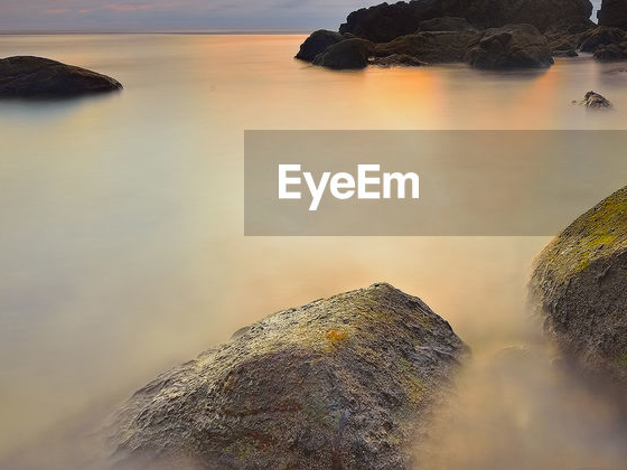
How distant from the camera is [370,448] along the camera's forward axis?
10.0ft

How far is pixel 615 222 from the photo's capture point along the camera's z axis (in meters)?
4.22

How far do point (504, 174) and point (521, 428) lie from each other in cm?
676

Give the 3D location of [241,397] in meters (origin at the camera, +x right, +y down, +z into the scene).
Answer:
(-0.30, 0.73, 3.29)

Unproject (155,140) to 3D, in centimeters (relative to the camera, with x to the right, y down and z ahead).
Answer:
(-292, -185, 1392)

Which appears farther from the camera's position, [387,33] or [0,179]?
[387,33]

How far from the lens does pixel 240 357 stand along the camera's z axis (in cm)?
352

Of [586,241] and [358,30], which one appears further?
[358,30]

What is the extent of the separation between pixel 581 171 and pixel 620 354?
659 cm

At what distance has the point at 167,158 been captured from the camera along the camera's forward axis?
12042mm

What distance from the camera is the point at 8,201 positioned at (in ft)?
30.9

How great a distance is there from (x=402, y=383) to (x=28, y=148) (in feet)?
36.6

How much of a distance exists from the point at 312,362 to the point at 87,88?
65.0 ft

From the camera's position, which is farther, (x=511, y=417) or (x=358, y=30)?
(x=358, y=30)

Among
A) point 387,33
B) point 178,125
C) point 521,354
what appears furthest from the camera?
point 387,33

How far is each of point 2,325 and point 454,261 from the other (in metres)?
3.45

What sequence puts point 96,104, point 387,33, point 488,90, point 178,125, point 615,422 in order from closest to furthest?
1. point 615,422
2. point 178,125
3. point 96,104
4. point 488,90
5. point 387,33

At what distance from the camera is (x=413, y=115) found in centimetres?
1741

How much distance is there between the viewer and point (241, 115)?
59.3 feet

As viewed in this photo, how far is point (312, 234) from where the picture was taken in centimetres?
711

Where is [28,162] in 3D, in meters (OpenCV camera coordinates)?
(-4.31, -1.18, 11.81)

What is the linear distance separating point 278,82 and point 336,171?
57.4 feet

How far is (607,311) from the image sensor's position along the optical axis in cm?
361
